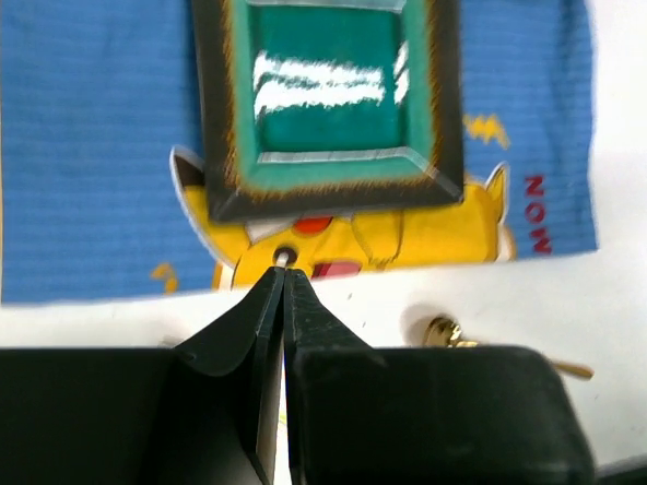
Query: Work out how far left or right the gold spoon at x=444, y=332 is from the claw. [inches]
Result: Right: 4.9 inches
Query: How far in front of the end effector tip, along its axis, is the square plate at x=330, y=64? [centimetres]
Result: Approx. 21.9 centimetres
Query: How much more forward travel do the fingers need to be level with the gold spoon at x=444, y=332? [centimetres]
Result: Approx. 7.4 centimetres
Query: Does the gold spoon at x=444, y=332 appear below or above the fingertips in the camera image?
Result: Below
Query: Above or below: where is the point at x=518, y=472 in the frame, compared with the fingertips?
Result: Below
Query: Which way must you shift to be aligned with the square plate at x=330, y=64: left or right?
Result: Right
